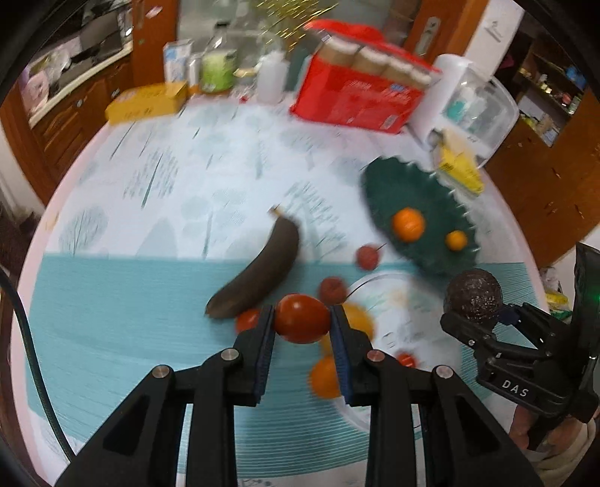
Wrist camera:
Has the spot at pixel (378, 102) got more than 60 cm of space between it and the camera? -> nope
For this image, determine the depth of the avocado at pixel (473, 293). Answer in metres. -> 0.147 m or so.
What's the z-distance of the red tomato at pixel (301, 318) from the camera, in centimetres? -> It's roughly 10.5 cm from the lens.
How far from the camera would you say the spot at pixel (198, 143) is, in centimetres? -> 32.4 cm or so.
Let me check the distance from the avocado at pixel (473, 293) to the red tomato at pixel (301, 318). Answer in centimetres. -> Roughly 14.8 cm.
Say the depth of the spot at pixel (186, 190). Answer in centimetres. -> About 27.2 cm.
